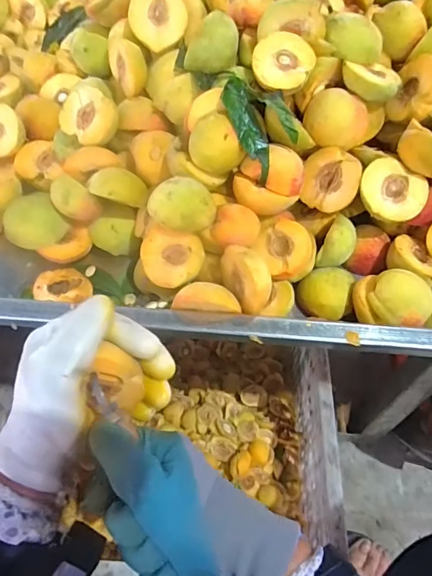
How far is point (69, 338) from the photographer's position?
11.26 inches

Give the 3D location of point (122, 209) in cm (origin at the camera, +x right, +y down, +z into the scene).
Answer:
(-10.7, -9.0, 49.0)

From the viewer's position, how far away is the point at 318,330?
1.273 feet

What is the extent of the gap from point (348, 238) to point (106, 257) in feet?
0.897

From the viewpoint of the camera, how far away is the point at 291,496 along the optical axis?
599mm

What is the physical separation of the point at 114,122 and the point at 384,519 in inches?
30.08

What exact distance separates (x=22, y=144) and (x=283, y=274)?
1.179ft

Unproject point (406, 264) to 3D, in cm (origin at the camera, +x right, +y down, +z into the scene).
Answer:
(19.6, -2.4, 44.1)

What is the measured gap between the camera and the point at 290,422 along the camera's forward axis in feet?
2.227

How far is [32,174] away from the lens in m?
0.518

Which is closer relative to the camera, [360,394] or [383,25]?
[383,25]

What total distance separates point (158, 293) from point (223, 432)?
27.2cm

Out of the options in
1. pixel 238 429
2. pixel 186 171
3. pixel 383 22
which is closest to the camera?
pixel 186 171

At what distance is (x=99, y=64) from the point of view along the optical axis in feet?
1.778

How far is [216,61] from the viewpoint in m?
0.432

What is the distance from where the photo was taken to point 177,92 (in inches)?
17.55

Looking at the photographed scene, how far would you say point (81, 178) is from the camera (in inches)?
18.74

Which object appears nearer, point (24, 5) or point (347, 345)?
point (347, 345)

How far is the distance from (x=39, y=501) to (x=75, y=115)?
0.374 metres

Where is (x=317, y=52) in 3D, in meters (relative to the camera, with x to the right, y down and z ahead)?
(0.103, -0.239, 0.435)

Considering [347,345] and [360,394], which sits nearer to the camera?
[347,345]

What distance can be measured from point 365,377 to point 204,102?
525mm

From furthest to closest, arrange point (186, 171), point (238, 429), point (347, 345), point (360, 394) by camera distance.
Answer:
point (360, 394)
point (238, 429)
point (186, 171)
point (347, 345)
